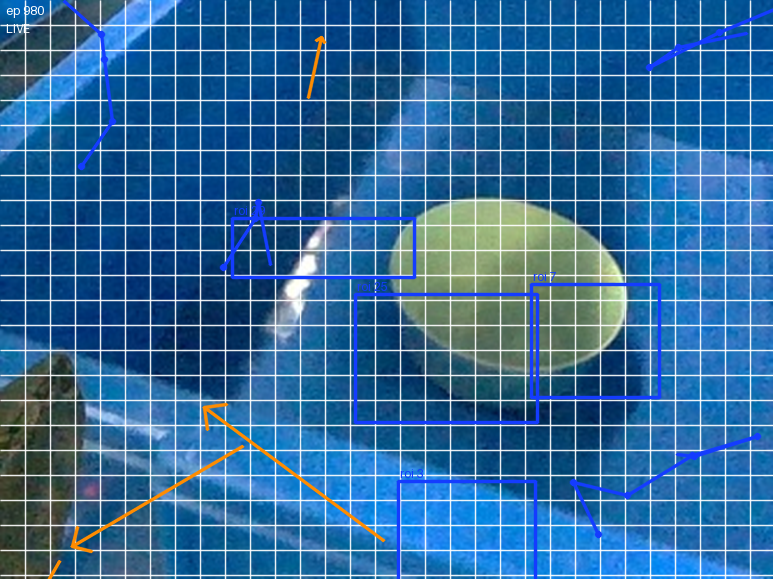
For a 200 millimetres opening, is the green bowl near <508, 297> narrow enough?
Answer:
Yes.
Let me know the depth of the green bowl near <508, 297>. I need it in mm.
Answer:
525
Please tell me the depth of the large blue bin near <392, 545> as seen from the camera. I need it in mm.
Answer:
204
